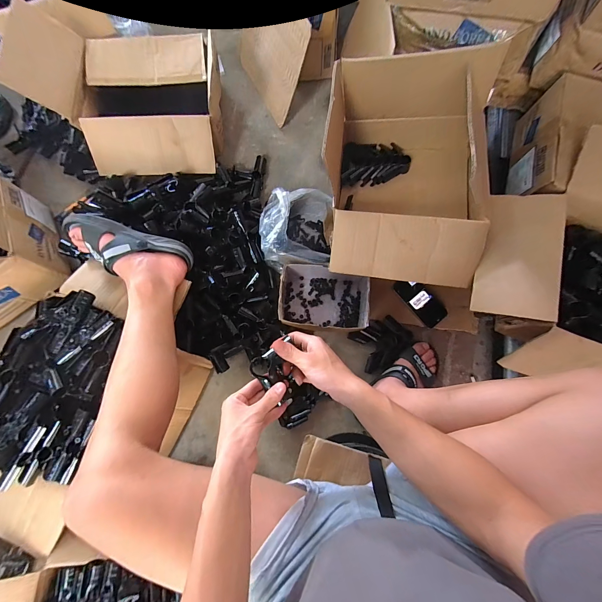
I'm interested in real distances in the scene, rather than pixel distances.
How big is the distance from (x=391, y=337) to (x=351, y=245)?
256 millimetres

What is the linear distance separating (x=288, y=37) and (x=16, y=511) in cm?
119.1

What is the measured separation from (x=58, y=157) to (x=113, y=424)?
0.81 metres

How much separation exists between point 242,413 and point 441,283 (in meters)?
0.47

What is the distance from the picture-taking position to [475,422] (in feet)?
1.43

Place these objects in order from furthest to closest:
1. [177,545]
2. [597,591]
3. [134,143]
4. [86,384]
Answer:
[134,143], [86,384], [177,545], [597,591]

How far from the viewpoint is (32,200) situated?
74.4cm

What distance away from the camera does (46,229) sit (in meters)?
0.72

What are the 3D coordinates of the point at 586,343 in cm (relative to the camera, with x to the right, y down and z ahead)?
(50.0, 7.5, 49.2)

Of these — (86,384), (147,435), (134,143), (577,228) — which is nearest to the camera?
(147,435)

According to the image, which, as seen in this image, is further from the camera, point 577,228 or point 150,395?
point 577,228

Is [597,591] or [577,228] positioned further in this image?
[577,228]

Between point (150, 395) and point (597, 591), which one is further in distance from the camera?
point (150, 395)

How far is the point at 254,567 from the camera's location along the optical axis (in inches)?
15.77

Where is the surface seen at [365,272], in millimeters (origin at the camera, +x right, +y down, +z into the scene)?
(145, -63, 629)

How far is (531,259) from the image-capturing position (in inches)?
21.49

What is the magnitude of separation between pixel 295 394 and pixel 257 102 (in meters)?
0.90

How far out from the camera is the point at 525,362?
0.57 m

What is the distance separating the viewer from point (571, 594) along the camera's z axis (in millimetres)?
212

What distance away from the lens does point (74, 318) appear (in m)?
0.57

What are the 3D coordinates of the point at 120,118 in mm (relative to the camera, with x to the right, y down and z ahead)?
(-450, -455, 701)

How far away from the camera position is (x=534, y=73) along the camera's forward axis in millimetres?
692

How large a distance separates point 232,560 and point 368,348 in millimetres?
502
